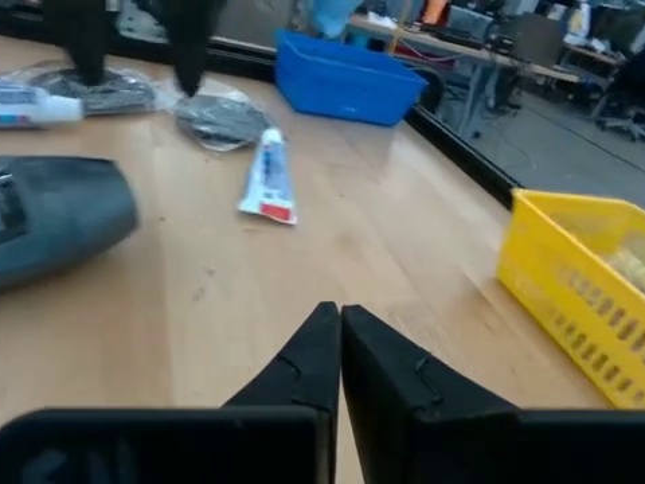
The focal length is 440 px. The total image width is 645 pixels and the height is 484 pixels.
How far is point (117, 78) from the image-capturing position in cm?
36.0

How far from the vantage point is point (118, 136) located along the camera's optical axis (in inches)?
12.10

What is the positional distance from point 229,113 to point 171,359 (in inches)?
10.09

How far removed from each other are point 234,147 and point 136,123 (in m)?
0.08

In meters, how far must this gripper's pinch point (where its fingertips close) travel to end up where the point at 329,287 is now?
0.13

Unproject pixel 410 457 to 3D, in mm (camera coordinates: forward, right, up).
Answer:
(60, 12, -29)

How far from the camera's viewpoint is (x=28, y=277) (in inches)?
6.58

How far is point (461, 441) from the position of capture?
0.150ft

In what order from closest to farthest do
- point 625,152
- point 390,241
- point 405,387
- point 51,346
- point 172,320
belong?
point 405,387 < point 51,346 < point 172,320 < point 390,241 < point 625,152

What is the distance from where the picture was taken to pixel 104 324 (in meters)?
0.17

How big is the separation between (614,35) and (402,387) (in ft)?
14.86

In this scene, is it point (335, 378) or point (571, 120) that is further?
point (571, 120)

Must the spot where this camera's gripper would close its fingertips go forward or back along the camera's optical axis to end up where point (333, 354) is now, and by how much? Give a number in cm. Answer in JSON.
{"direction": "back", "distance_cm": 3.3}

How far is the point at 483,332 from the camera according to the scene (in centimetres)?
24.5

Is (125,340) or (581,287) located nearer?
(125,340)

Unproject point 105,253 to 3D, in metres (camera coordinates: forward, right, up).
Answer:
(0.207, -0.106, -0.006)

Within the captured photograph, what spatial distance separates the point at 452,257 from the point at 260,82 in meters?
0.32

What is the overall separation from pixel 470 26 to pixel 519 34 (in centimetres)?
25.3

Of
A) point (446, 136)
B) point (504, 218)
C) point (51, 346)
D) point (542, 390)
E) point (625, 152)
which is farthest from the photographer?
point (625, 152)

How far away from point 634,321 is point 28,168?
0.911 feet

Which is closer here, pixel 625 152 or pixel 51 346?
pixel 51 346

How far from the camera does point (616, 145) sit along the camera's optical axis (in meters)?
3.79

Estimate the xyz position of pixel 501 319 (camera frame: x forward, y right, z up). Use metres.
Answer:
(0.261, 0.104, -0.045)

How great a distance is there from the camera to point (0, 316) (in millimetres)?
162

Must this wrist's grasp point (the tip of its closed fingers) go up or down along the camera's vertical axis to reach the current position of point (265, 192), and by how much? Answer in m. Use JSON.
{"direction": "up", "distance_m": 0.051}

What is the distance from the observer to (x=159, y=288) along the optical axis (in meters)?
0.20

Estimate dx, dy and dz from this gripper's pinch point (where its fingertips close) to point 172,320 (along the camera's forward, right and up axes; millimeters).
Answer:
(77, -68, -15)
